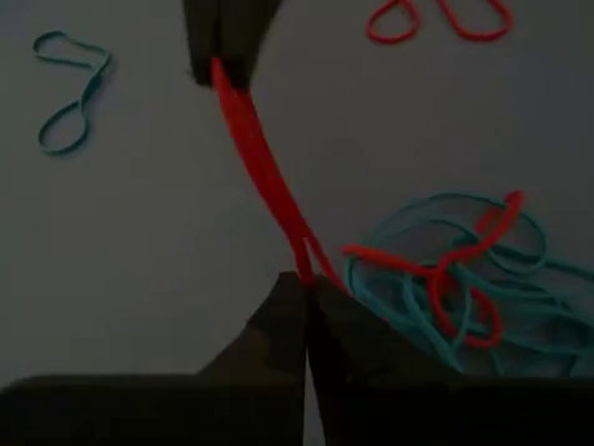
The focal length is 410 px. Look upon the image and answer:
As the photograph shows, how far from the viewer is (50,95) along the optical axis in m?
0.262

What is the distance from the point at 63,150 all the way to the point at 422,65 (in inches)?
8.51

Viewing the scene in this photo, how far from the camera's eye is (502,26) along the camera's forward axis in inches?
9.25

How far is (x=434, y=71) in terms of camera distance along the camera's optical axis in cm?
22.7

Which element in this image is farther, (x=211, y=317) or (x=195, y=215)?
(x=195, y=215)

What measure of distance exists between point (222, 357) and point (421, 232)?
139 mm

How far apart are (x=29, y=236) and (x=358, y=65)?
0.683 ft

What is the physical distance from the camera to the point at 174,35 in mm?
274

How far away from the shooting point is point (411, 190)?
0.638ft

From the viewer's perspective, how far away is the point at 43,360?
179 mm

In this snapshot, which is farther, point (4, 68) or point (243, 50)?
point (4, 68)

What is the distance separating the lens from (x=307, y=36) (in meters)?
0.253

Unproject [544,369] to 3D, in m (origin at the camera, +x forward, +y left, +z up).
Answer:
(0.153, -0.091, -0.054)

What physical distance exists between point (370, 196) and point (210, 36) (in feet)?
0.440

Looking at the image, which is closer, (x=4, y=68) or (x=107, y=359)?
(x=107, y=359)

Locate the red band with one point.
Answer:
(260, 161)

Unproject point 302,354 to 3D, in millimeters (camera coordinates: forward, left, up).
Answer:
(66, -1, -21)

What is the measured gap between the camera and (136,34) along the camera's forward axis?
0.280 metres
